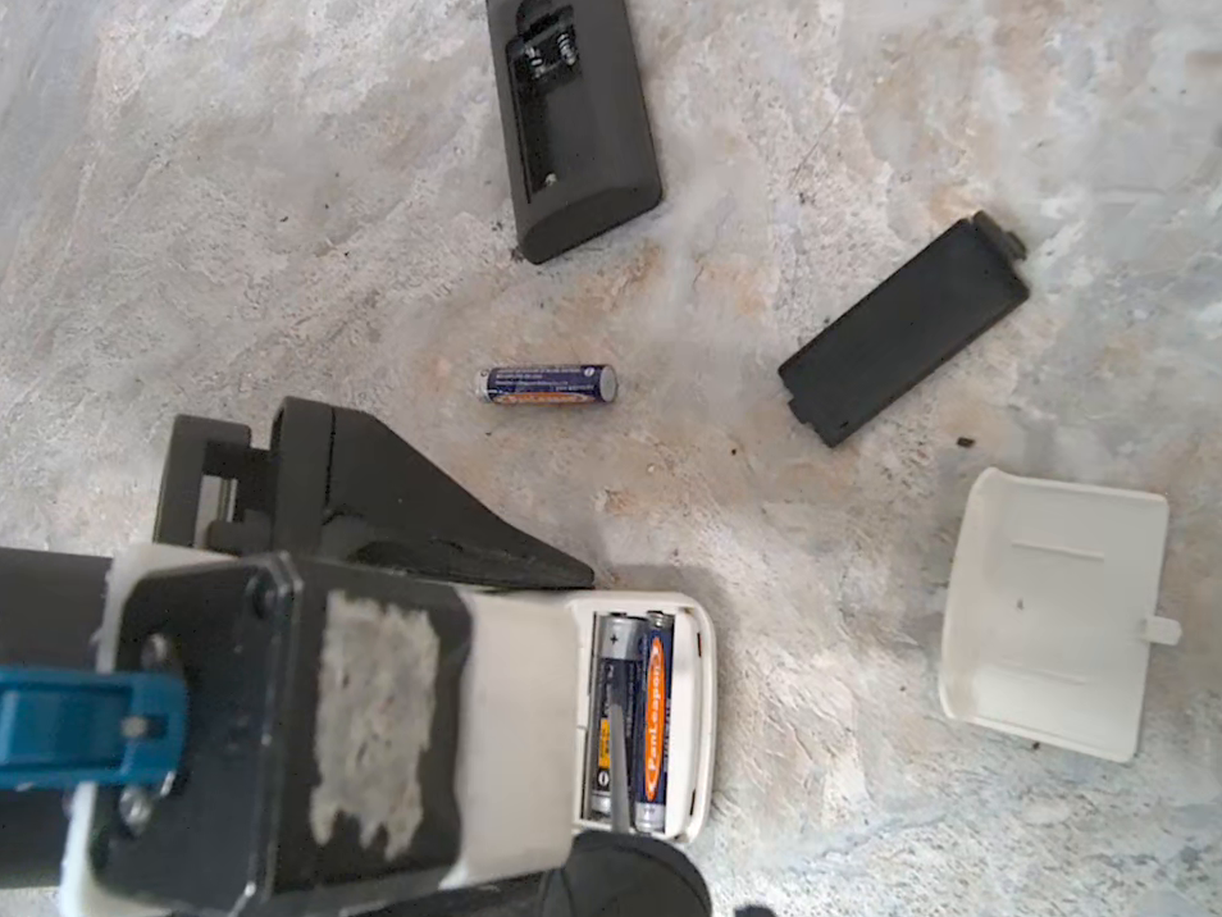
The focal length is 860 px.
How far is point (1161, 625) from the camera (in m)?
0.164
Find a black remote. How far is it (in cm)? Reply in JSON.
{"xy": [555, 4], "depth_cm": 25.6}
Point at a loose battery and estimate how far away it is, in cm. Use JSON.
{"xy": [548, 384], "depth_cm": 23.9}
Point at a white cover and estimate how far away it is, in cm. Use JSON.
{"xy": [1054, 628], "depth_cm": 17.4}
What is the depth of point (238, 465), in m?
0.164
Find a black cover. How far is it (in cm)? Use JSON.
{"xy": [901, 343], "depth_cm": 20.0}
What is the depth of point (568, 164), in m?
0.244
